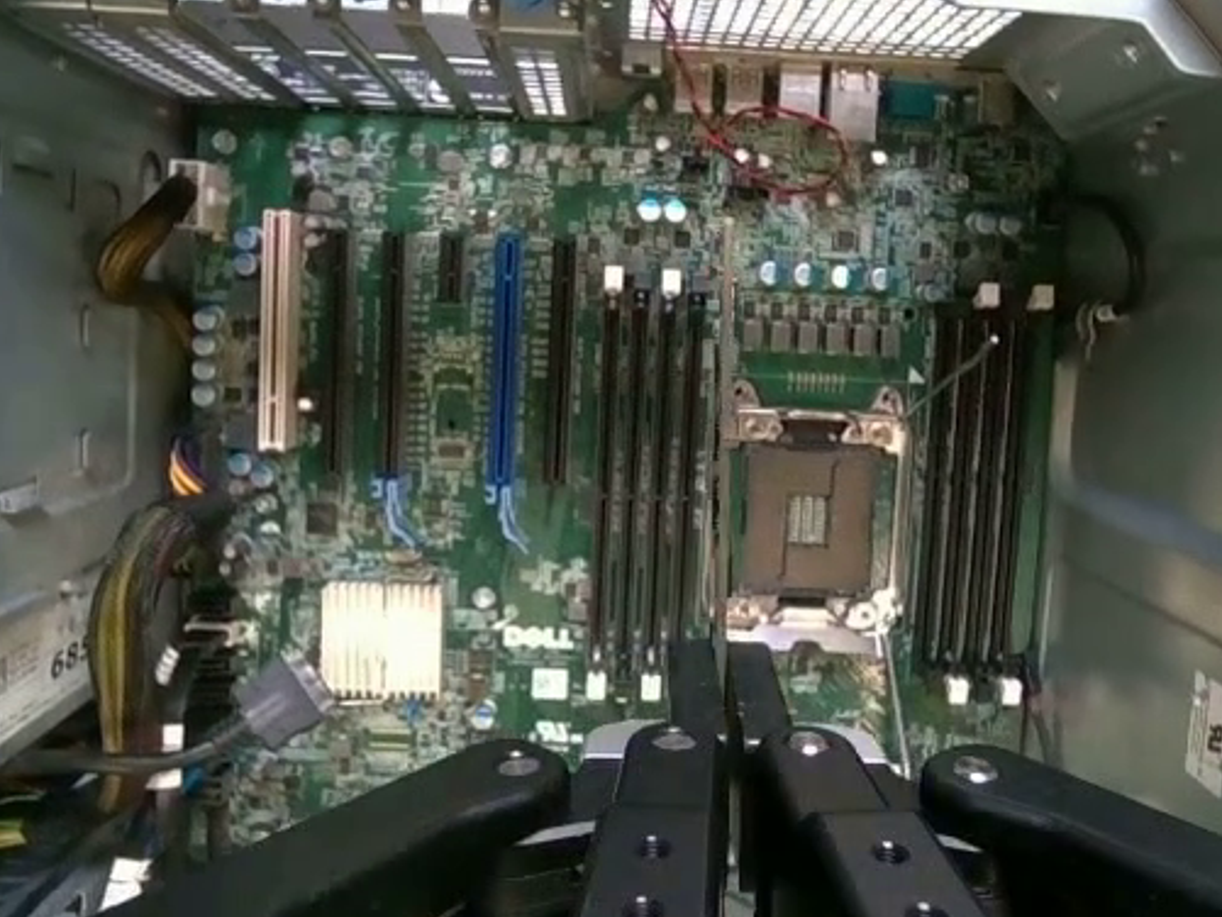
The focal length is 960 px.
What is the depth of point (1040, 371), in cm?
36.5
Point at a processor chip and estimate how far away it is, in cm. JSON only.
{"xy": [806, 493], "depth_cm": 36.4}
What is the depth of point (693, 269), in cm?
35.7
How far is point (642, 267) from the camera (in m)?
0.355
